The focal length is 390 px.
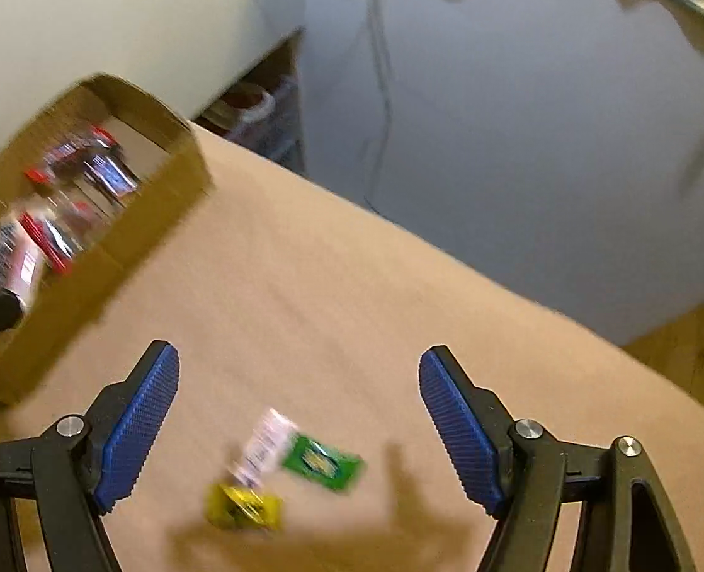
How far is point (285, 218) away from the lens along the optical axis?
0.27 m

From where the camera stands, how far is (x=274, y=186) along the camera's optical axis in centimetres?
28.3

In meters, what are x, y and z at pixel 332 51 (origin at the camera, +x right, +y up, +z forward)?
(-0.023, 0.419, 0.613)

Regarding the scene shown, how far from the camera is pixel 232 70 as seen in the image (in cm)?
50.6

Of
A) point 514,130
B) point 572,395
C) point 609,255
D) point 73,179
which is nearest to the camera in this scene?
point 572,395

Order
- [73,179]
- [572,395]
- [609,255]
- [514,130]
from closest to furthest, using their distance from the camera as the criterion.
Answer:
1. [572,395]
2. [73,179]
3. [514,130]
4. [609,255]

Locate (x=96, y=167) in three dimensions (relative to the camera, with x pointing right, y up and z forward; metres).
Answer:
(-0.208, 0.095, 0.258)

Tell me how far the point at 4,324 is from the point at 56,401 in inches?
5.78

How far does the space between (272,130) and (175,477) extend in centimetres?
69.3

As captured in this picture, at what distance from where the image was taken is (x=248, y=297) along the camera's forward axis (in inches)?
9.79

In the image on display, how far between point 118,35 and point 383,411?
44.3 centimetres

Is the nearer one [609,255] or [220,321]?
[220,321]

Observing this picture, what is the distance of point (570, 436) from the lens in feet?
0.72

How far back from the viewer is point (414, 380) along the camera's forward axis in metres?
0.23

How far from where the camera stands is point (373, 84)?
2.086 feet

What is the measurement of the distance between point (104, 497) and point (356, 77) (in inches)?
28.32

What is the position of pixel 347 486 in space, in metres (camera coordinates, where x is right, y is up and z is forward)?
(0.001, -0.117, 0.207)

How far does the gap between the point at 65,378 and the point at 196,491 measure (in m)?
0.12

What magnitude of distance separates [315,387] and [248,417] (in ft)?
0.14

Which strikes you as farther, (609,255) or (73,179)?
(609,255)

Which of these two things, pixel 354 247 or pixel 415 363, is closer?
pixel 415 363

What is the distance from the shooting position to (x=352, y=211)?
283mm

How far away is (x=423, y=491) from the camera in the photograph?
207mm
